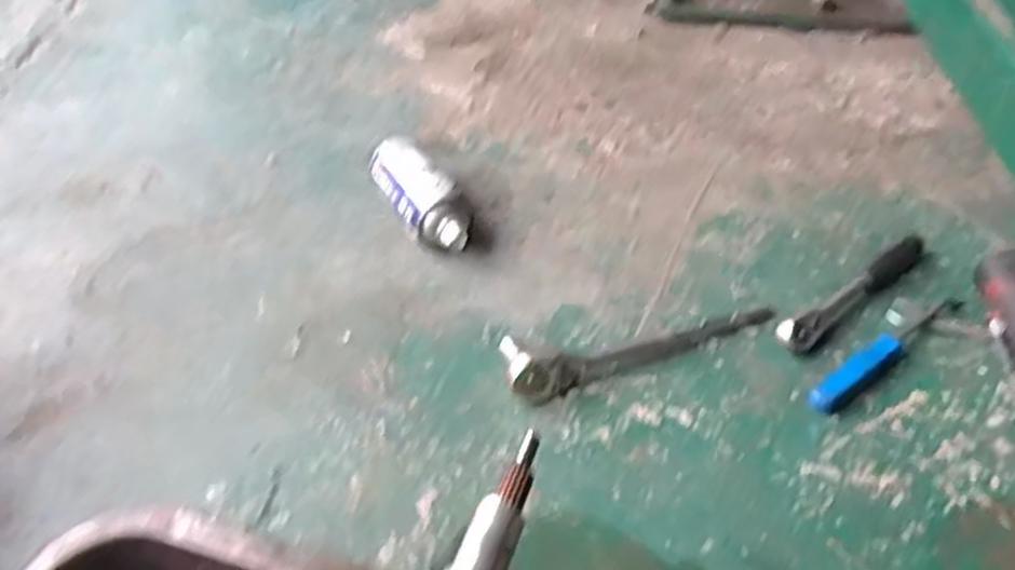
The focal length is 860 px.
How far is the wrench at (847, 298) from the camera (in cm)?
75.6
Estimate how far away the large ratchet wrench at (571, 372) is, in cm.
73.3
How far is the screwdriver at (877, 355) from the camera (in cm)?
70.8
